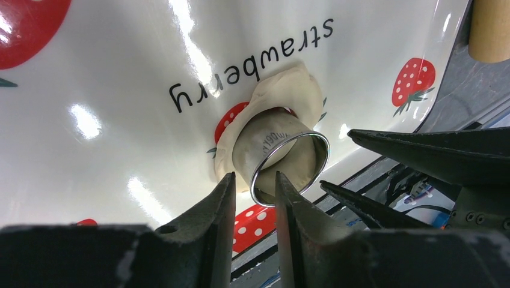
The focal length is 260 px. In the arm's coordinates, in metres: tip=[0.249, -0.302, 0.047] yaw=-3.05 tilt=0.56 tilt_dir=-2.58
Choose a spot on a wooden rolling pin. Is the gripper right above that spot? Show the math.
Wooden rolling pin: at (489, 35)
Spot straight below the gripper: (250, 170)
Error right in the picture ~ 0.244 m
Error up in the picture ~ 0.046 m
Picture right, in the arm's axes = (cos(yaw), sin(yaw)) = (cos(-3.05), sin(-3.05)) = (-0.996, -0.091)
Picture up, in the arm's axes = (-sin(yaw), cos(yaw)) = (0.091, -0.996)
Move = error right * picture right + error up * picture up = 0.244 * (-0.996, -0.091) + 0.046 * (0.091, -0.996) = (-0.239, -0.068) m
Goal = tip + move = (0.249, -0.302) + (-0.239, -0.068) = (0.010, -0.370) m
Length of the move = sqrt((-0.239)**2 + (-0.068)**2) = 0.248 m
Lined up (within 0.02 m)? 0.248 >= 0.02, so no
